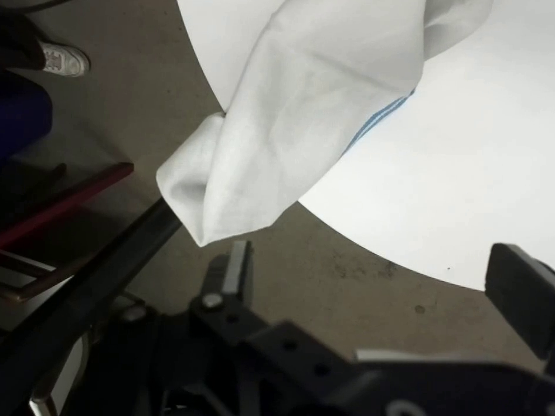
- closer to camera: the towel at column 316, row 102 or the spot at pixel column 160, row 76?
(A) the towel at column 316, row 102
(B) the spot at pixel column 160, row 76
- A
